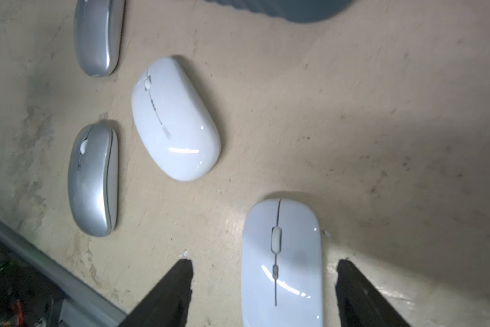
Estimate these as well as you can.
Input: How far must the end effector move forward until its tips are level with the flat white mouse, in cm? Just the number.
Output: 3
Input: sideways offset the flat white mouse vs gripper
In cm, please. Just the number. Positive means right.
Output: 1
